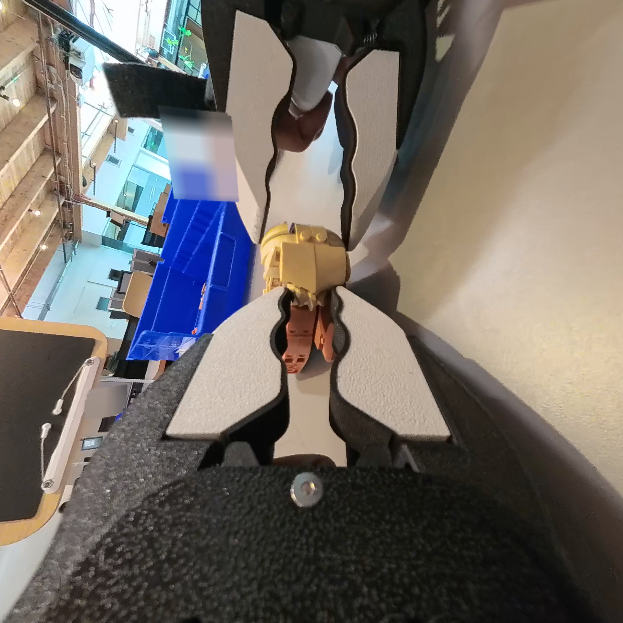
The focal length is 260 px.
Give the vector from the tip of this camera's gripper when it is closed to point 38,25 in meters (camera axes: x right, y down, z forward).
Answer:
(-3.909, -4.076, 3.596)

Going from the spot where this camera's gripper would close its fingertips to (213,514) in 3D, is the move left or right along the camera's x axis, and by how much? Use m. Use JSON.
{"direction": "left", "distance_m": 0.016}

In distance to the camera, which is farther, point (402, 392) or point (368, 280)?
point (368, 280)

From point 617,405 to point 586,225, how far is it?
57 millimetres

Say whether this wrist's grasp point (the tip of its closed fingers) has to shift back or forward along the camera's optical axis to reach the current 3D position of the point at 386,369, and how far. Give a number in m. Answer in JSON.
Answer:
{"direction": "back", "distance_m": 0.063}

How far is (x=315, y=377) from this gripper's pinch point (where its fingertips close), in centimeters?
7.2

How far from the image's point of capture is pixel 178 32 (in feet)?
15.46

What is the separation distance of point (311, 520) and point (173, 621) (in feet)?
0.07

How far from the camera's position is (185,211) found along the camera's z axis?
403 mm

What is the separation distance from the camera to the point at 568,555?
72mm

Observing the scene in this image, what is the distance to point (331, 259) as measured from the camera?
5.02 inches

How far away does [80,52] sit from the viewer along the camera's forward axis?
12.867 feet

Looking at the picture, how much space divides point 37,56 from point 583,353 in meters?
7.13

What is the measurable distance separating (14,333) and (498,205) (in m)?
0.72

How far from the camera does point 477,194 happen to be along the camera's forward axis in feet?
0.39

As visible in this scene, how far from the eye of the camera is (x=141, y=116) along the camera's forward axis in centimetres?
14.5

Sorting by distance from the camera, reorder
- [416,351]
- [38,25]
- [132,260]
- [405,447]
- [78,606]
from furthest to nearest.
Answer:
[38,25] > [132,260] > [416,351] > [405,447] > [78,606]

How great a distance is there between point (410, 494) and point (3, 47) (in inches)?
258.37

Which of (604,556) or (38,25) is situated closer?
(604,556)

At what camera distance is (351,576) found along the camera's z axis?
0.129ft

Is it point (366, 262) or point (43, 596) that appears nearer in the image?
point (43, 596)

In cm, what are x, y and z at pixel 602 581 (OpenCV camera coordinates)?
(7.5, 6.9, 6.7)

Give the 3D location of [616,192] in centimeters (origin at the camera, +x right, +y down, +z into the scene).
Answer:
(9.6, -3.7, 8.2)

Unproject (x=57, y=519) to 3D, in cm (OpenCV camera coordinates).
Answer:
(-387.5, 317.1, 399.4)

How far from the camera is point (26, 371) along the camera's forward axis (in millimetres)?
457

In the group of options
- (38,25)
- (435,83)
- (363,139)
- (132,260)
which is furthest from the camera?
(38,25)
